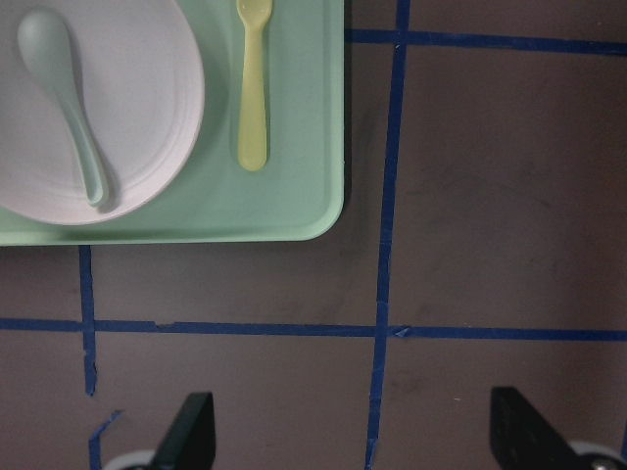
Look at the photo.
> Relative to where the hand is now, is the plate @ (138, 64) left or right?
Left.
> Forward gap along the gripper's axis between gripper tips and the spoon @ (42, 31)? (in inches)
Approx. 6.9 inches.
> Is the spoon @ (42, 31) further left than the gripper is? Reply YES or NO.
YES.
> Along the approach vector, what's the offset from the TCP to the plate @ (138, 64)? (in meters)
Approx. 0.192 meters.
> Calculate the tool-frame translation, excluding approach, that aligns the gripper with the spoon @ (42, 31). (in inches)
Left 8.1 inches / up 7.3 inches.
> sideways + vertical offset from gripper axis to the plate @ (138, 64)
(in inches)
Left 5.7 inches / up 6.5 inches.
